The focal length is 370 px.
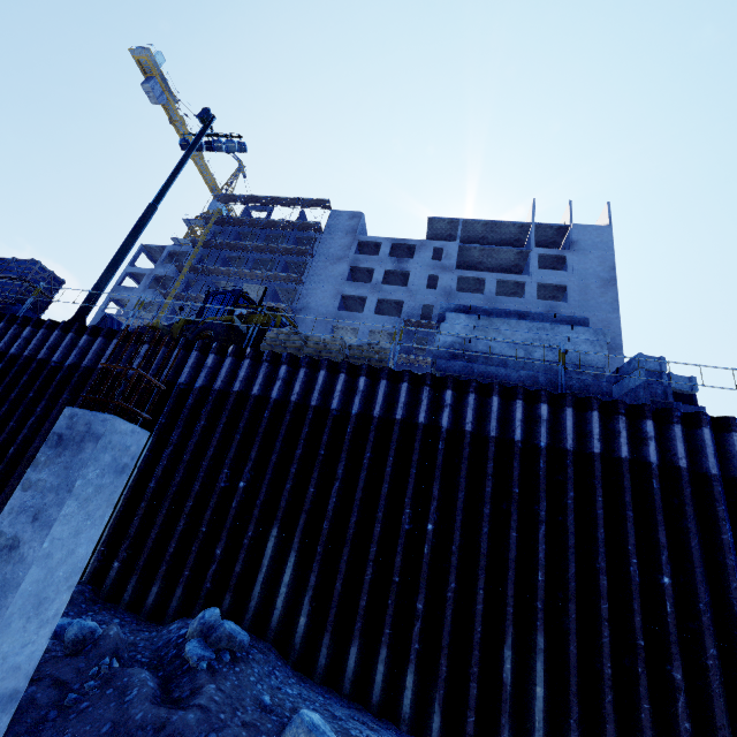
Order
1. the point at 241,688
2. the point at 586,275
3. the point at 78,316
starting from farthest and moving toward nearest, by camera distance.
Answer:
the point at 586,275 → the point at 78,316 → the point at 241,688

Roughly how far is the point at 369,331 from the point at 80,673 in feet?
112

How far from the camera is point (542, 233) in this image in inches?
1676

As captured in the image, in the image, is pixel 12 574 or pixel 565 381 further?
pixel 565 381

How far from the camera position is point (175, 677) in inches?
198

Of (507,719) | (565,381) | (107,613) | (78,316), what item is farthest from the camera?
(78,316)

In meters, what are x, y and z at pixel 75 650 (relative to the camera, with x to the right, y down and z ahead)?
(-4.11, 3.95, 5.17)

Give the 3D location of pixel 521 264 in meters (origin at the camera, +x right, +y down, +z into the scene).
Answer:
(17.46, -11.92, 42.16)

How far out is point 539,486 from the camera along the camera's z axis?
7160mm

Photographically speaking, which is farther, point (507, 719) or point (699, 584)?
point (699, 584)

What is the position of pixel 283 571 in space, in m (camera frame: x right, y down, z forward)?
(-1.62, 3.88, 7.04)

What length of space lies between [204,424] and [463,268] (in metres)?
41.5

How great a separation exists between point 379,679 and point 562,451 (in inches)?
208

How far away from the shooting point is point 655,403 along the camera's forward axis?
26.7 ft

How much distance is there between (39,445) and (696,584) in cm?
1385

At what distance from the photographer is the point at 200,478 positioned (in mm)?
8023

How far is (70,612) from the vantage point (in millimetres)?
6469

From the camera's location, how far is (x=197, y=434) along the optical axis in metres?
8.50

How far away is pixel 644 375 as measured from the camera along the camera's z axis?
843 cm

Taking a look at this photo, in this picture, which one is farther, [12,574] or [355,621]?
[355,621]

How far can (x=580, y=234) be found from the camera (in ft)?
132

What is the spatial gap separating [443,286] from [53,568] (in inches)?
1527

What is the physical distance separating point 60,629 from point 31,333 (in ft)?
28.5
